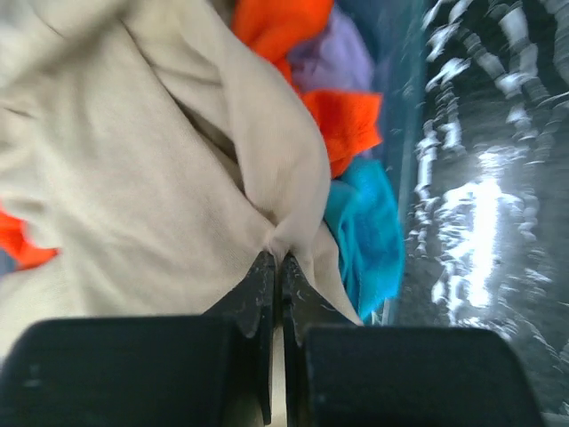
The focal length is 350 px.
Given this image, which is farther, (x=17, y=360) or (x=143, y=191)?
(x=143, y=191)

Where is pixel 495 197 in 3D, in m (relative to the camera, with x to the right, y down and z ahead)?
(0.132, -0.012, 0.217)

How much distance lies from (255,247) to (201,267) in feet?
0.09

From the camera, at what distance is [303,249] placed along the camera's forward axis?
13.3 centimetres

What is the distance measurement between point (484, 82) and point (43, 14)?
22.7cm

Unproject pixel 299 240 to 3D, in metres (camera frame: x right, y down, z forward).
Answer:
(0.005, 0.009, 0.133)

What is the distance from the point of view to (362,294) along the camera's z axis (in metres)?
0.16

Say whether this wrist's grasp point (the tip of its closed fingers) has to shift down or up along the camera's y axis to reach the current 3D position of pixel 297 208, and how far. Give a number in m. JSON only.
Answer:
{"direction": "up", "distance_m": 0.022}

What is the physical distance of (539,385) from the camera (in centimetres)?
23.0

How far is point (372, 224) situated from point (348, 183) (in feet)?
0.07

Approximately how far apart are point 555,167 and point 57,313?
28.8cm

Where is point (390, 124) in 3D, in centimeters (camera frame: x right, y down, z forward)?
(6.8, -6.0, 22.6)

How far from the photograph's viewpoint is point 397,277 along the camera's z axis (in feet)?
0.53

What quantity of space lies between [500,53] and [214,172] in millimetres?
183

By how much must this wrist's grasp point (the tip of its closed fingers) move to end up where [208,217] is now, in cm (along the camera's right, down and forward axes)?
(-3.1, -1.9, 0.1)

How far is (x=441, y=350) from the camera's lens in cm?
3.2

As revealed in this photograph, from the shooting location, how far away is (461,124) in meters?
0.21

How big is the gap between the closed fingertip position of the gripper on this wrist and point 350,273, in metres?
0.03

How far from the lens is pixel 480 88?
0.21 meters

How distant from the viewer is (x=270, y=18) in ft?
0.55

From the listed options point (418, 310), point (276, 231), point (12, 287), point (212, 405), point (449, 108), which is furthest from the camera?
point (418, 310)

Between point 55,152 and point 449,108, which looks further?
point 449,108

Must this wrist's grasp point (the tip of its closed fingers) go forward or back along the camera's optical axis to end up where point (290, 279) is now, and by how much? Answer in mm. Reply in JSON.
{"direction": "back", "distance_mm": 40}

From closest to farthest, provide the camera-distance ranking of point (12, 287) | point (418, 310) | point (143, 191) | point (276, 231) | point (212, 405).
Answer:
point (212, 405) → point (276, 231) → point (143, 191) → point (12, 287) → point (418, 310)

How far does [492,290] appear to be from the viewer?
0.747ft

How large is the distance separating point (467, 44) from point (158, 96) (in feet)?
0.59

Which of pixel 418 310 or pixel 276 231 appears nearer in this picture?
pixel 276 231
